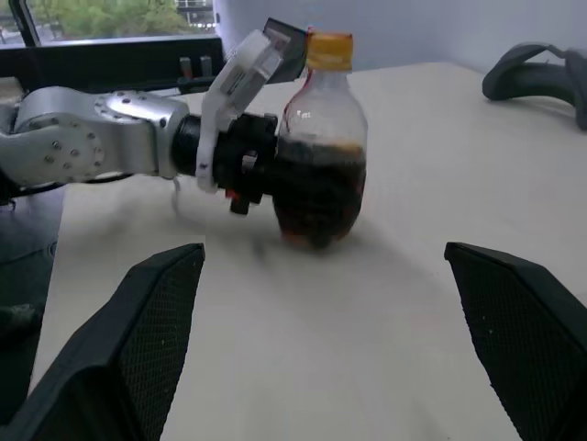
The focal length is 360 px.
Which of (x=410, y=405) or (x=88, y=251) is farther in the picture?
(x=88, y=251)

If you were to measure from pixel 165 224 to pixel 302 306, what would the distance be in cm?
16.2

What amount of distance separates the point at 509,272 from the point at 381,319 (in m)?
0.18

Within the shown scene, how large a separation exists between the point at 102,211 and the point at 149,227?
0.210ft

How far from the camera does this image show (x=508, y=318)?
75 mm

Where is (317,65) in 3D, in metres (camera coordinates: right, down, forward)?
(0.019, -0.104, 0.243)

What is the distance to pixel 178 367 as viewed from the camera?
0.08 meters

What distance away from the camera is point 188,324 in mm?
88

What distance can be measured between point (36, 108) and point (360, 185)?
24.4 cm

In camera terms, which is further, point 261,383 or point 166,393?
point 261,383

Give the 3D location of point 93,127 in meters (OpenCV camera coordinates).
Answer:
(-0.144, -0.068, 0.263)

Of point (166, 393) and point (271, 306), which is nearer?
point (166, 393)

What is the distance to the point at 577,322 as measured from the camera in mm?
61

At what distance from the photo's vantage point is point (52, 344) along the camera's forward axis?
0.24 meters

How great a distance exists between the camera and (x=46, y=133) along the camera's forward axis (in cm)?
25.3

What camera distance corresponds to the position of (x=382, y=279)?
0.909 ft

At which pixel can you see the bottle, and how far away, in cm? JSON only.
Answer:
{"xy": [319, 164], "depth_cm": 25.9}

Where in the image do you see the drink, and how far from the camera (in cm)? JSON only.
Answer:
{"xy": [316, 197], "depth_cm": 26.6}

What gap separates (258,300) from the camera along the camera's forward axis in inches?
10.36
